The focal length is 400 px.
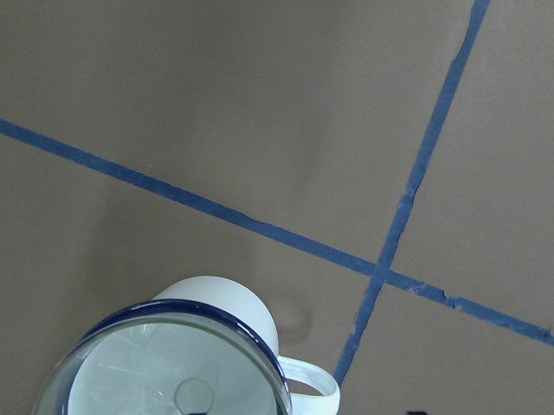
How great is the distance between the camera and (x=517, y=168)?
281 millimetres

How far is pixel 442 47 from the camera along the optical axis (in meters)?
0.28

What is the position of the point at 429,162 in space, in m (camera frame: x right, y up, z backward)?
(0.106, 0.033, -0.281)

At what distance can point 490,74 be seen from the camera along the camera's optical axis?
0.917ft

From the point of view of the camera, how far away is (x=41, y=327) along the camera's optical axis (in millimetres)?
282

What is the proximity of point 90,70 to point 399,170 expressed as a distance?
8.89 inches

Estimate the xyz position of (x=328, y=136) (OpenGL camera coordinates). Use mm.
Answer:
(36, 51, -280)

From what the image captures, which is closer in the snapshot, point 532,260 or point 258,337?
point 258,337

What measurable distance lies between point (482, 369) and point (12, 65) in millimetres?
393

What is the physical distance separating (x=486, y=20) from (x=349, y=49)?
9.8 cm

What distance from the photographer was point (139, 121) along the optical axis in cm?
28.0

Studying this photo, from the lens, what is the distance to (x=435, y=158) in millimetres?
281

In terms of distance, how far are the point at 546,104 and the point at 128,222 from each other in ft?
1.00

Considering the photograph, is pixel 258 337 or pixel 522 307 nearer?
pixel 258 337

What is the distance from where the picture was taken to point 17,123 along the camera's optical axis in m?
0.28

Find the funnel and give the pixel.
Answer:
(160,372)

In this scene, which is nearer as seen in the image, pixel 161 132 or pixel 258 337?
pixel 258 337

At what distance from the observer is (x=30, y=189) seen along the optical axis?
281 millimetres
